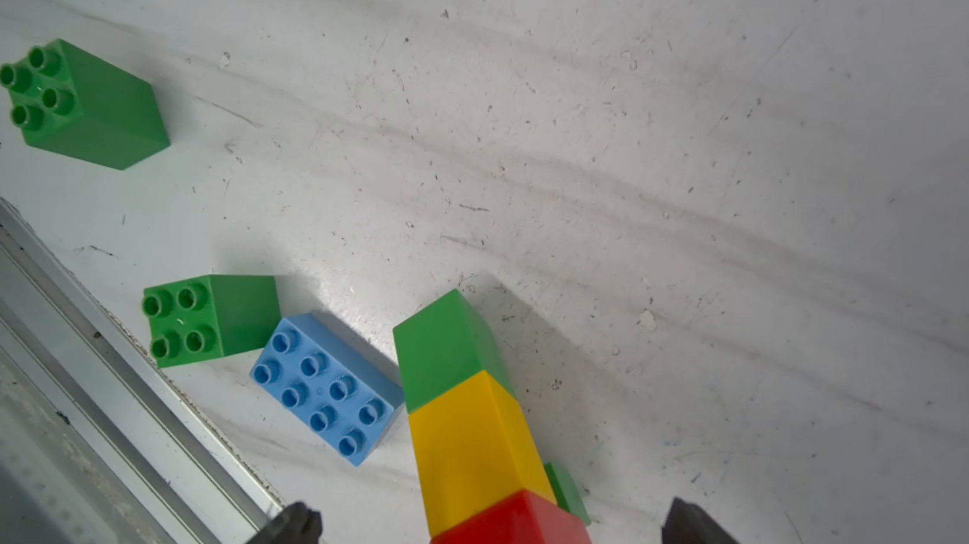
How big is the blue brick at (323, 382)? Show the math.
Real size ≈ 6.2 cm
Edge pixels: (270, 339), (384, 431)
Size in pixels = √((384 - 270)² + (431 - 339)²) = 146 px
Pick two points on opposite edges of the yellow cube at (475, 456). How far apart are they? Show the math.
Real size ≈ 3.7 cm
Edge pixels: (456, 386), (489, 506)
Size in pixels = √((489 - 456)² + (506 - 386)²) = 124 px
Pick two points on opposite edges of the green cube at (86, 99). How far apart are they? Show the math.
Real size ≈ 4.3 cm
Edge pixels: (60, 153), (106, 62)
Size in pixels = √((106 - 60)² + (153 - 62)²) = 102 px
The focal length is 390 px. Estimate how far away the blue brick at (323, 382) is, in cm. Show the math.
Depth = focal length · real size / size in pixels = 390 · 6.2 / 146 = 16.6 cm
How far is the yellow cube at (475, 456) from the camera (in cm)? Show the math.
Depth = focal length · real size / size in pixels = 390 · 3.7 / 124 = 11.6 cm
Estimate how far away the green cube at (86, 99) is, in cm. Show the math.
Depth = focal length · real size / size in pixels = 390 · 4.3 / 102 = 16.4 cm
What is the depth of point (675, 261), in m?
0.17
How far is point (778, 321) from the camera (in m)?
0.17
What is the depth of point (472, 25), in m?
0.18
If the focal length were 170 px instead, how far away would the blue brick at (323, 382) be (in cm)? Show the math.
Depth = focal length · real size / size in pixels = 170 · 6.2 / 146 = 7.2 cm
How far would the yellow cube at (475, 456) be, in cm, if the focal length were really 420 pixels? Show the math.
Depth = focal length · real size / size in pixels = 420 · 3.7 / 124 = 12.5 cm
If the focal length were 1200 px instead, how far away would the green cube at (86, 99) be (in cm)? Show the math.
Depth = focal length · real size / size in pixels = 1200 · 4.3 / 102 = 50.6 cm
